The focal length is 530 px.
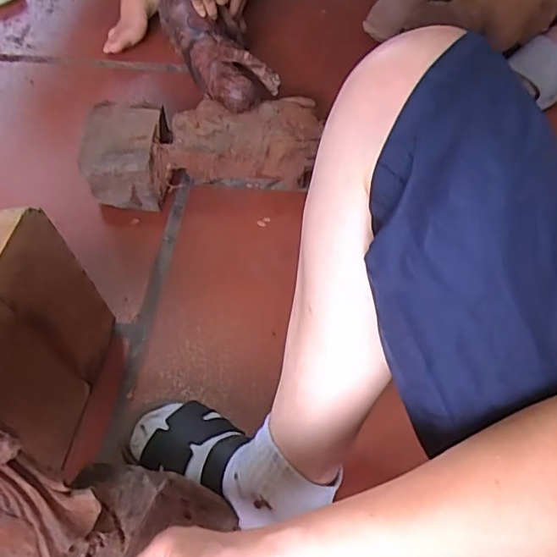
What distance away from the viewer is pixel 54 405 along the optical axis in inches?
21.19

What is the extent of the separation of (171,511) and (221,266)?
363 millimetres

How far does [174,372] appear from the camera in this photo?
0.636 metres

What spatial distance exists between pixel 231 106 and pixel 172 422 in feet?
1.389

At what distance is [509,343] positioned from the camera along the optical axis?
0.316m

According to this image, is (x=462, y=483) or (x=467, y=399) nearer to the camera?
(x=462, y=483)

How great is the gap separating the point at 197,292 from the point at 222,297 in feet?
0.111

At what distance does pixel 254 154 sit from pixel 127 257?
22.2cm

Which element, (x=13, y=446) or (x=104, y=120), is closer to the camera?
(x=13, y=446)

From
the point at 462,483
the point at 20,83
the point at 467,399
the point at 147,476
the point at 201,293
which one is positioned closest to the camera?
the point at 462,483

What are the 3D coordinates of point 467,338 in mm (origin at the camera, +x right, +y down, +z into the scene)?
(116, 36, 323)

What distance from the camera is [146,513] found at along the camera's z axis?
1.336ft

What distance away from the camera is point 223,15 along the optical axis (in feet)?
2.753

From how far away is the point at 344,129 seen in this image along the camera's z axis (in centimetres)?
34.2

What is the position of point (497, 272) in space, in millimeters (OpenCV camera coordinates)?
(128, -4, 309)

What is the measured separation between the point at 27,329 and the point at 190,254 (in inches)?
10.69

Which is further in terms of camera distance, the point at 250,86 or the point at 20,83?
the point at 20,83

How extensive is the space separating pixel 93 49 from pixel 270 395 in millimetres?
731

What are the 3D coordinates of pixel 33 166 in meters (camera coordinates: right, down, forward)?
(-0.445, -0.204, 0.961)

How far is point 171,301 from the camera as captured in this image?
69.4cm

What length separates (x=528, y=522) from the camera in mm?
276

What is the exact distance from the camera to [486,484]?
28.4 cm

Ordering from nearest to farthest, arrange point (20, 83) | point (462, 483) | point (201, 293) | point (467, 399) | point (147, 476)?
point (462, 483)
point (467, 399)
point (147, 476)
point (201, 293)
point (20, 83)
